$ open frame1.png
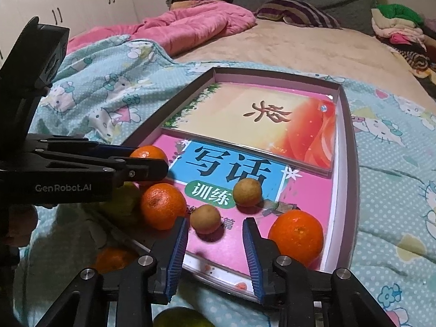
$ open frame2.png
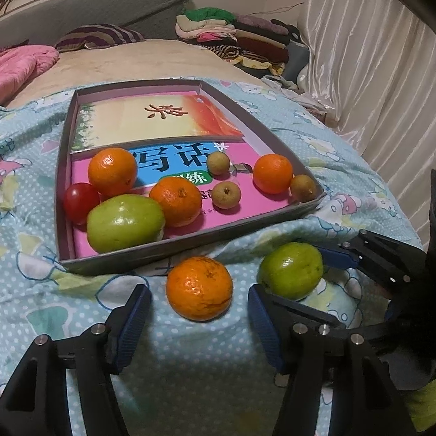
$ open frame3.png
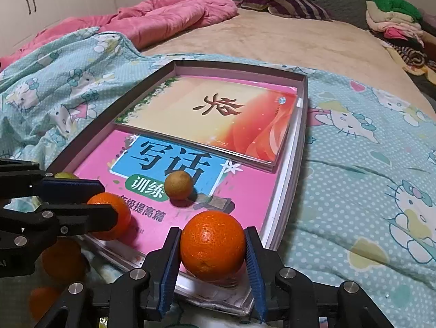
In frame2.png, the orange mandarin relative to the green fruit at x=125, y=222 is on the right.
